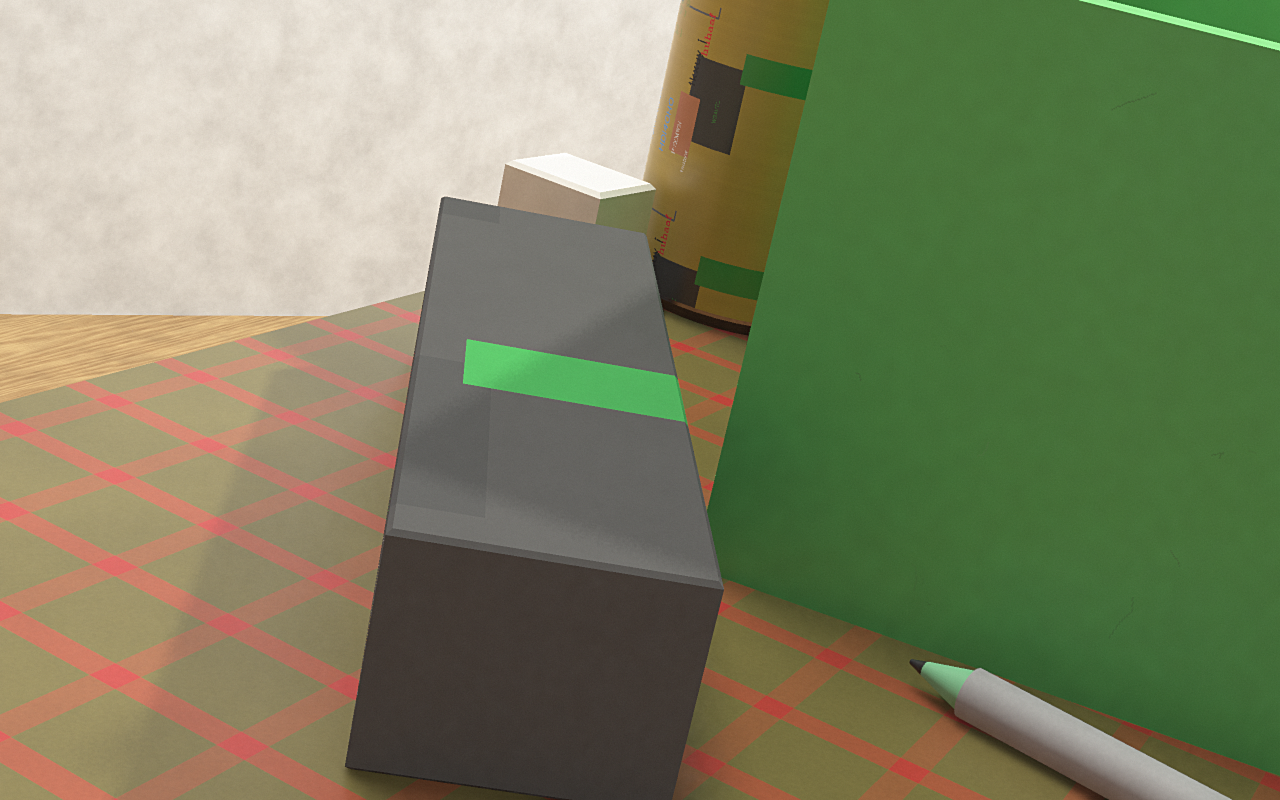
### Next: the box at (539, 525) or the spot at pixel (1198, 720), which is closer to the camera?
The box at (539, 525)

### Quick one: the spot at pixel (727, 402) or the spot at pixel (1153, 206), which is farther out from the camera?
The spot at pixel (727, 402)

### What's the camera-distance offset of the spot at pixel (279, 64) beyond the spot at pixel (893, 713)?
Roughly 250.7 centimeters

### Which is farther out, the spot at pixel (639, 136) or the spot at pixel (856, 754)?
The spot at pixel (639, 136)

